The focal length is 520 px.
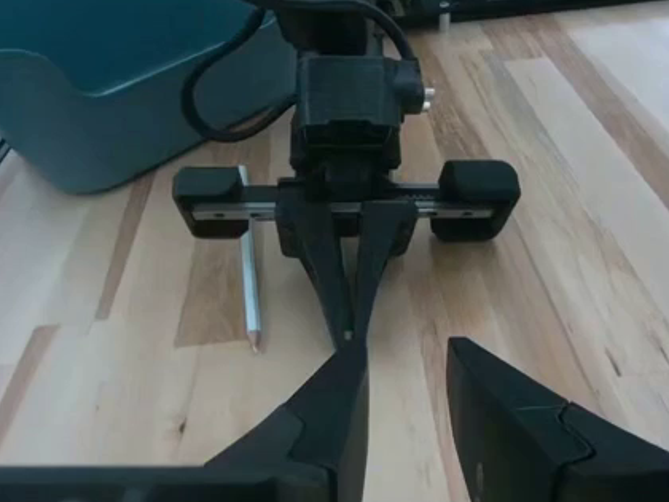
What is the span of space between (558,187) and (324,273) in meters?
0.189

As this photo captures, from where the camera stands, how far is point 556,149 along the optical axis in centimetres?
38.7

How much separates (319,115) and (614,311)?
189mm

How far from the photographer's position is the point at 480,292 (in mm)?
294

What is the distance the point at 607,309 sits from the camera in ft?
0.900

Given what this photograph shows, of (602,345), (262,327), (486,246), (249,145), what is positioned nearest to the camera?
(602,345)

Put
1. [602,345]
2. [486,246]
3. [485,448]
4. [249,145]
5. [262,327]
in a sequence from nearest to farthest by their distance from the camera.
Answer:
[485,448] → [602,345] → [262,327] → [486,246] → [249,145]

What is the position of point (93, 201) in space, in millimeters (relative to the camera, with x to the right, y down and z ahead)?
(-181, -37, 399)

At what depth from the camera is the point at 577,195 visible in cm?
34.6

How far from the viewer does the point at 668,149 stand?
0.372 m

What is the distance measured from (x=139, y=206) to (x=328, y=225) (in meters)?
0.179

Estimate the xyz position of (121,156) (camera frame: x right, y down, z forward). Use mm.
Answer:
(-155, -68, 387)

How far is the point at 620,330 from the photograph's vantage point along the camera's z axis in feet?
0.866

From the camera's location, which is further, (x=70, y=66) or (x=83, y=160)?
(x=70, y=66)

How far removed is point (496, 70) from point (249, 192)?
314 millimetres

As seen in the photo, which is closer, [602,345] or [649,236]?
[602,345]

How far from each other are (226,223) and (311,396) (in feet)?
0.814

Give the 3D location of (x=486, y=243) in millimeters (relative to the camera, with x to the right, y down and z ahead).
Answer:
(96, -5, 323)

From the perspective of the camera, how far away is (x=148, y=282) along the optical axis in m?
0.328

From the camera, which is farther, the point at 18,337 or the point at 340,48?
the point at 18,337

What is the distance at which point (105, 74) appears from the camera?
51.7 cm

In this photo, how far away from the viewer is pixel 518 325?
0.274 meters

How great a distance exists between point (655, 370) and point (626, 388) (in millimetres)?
19
